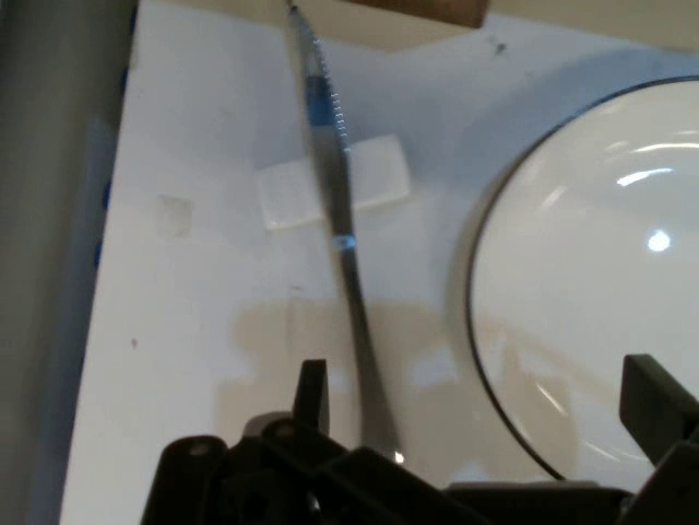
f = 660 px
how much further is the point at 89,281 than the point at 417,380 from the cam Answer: 37.8 cm
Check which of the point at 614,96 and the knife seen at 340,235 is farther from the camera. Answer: the knife seen at 340,235
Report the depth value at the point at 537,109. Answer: 31.1 cm
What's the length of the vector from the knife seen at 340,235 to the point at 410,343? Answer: 6.3 cm
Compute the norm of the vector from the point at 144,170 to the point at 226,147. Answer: 4.6 cm
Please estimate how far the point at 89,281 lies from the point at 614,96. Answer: 57.2 cm
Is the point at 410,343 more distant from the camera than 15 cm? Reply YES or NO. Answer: YES
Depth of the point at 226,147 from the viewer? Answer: 33.8 cm
